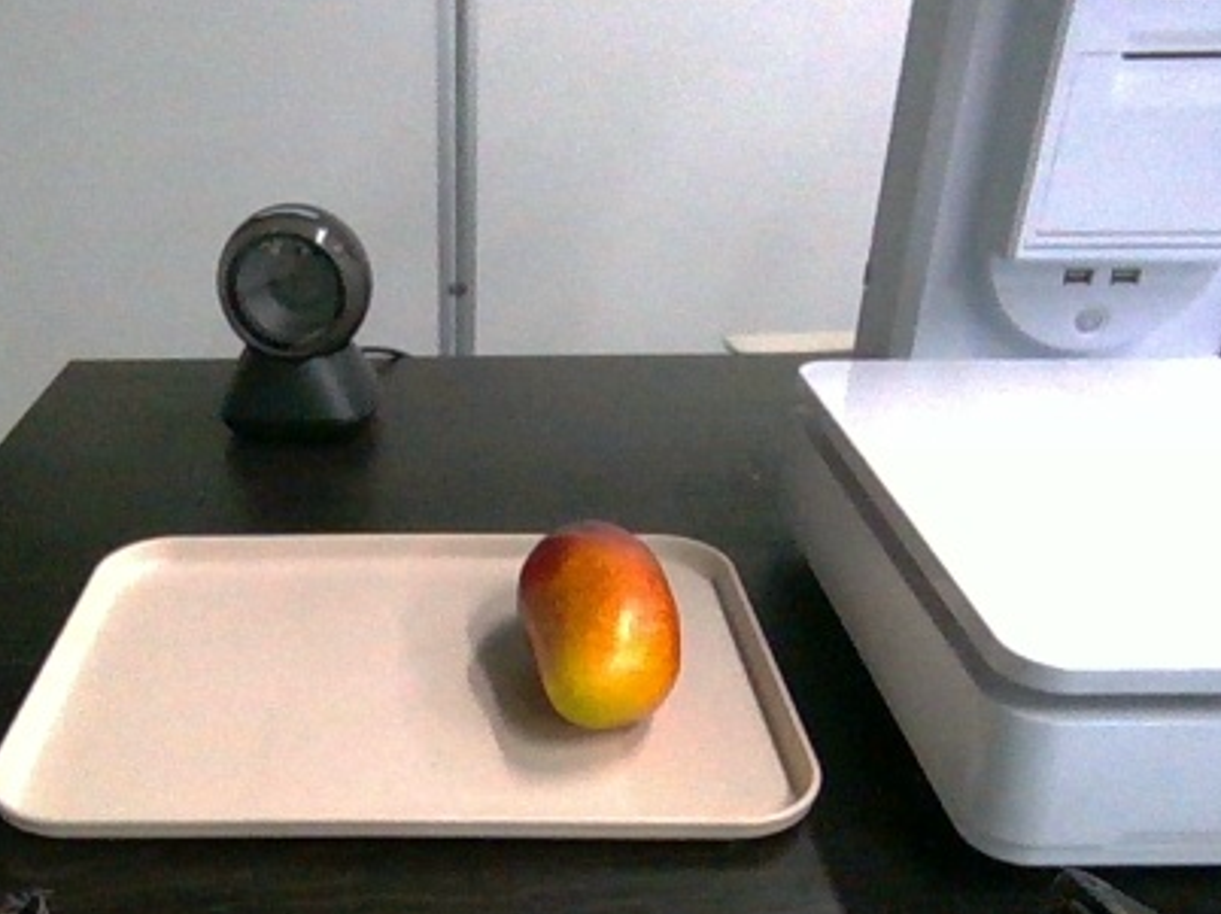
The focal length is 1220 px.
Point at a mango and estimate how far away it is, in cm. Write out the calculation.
Pixel: (593, 590)
Edges: (533, 647), (672, 600)
Size in the image = √((672 - 533)² + (647 - 600)²) = 147 px
Actual size ≈ 5.6 cm
Distance from the camera = focal length · actual size / size in the image = 1220 · 5.6 / 147 = 46.5 cm
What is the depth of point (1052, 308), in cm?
64.1
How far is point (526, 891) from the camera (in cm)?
40.6
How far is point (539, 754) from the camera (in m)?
0.464
